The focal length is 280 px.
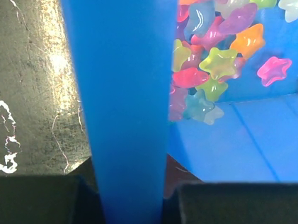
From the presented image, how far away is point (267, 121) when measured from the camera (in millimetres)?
177

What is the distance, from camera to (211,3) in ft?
0.466

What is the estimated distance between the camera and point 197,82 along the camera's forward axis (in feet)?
0.556

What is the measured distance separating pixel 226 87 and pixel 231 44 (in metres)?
0.030

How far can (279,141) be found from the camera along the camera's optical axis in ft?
0.550

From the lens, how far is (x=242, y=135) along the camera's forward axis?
0.559 ft

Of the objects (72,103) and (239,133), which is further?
(72,103)

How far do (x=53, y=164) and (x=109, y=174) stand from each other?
0.214m

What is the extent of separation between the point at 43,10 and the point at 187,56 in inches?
3.91

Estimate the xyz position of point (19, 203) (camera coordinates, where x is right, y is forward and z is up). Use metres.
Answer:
(-0.015, 0.032, -0.011)

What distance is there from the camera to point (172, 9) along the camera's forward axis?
33 mm

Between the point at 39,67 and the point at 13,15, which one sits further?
the point at 39,67

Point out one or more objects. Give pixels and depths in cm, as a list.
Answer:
- blue bin wall (119,66): 3.5 cm

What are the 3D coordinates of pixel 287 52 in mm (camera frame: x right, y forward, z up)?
(86, 171, 37)

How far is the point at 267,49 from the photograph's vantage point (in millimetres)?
167

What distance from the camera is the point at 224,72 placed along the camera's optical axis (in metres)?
0.170

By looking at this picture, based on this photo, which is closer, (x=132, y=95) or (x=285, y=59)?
(x=132, y=95)

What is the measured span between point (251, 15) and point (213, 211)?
0.145 m
